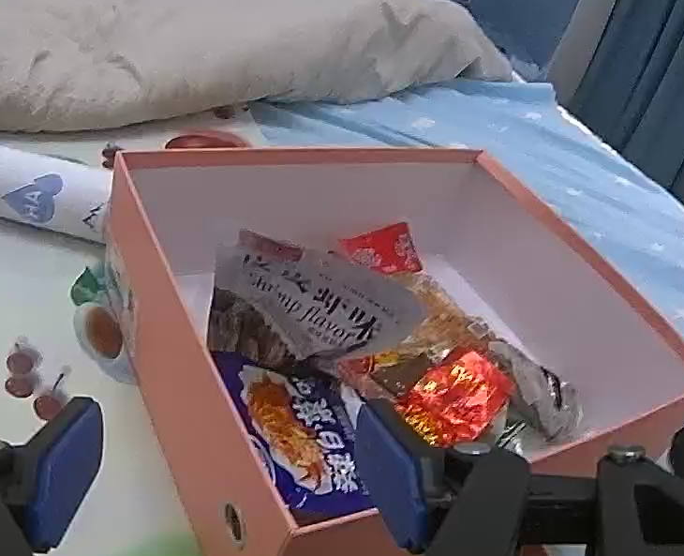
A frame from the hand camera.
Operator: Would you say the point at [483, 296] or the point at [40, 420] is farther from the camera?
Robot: point at [483, 296]
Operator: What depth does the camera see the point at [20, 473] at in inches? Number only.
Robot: 3.6
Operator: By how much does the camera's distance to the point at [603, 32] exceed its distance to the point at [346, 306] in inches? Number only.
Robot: 82.0
